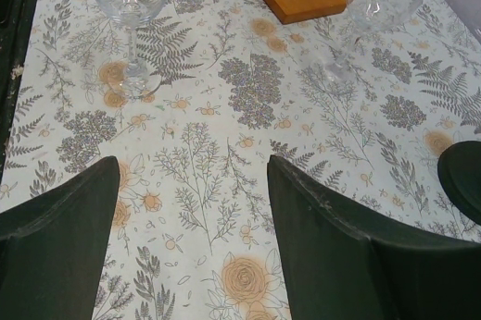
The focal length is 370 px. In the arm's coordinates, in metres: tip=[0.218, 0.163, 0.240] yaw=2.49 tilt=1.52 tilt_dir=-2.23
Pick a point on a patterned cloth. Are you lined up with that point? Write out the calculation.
Patterned cloth: pixel (192, 269)
Spot straight below the gripper: (164, 290)
Gap right in the picture ≈ 0.025 m
Gap up in the picture ≈ 0.019 m
Picture right, in the arm's axes = (cos(yaw), sin(yaw)) = (cos(2.49), sin(2.49)) = (-0.795, 0.606)
Picture up, in the arm's axes = (-sin(yaw), cos(yaw)) = (-0.606, -0.795)
Move = gap right * picture right + gap up * picture up = 0.025 * (-0.795, 0.606) + 0.019 * (-0.606, -0.795) = (-0.031, 0.000) m
Target = tip + move = (0.218, 0.163) + (-0.031, 0.000) = (0.187, 0.163) m
Length of the move = sqrt((-0.031)^2 + 0.000^2) = 0.031 m
Lined up (within 0.02 m)? 0.031 >= 0.02, so no
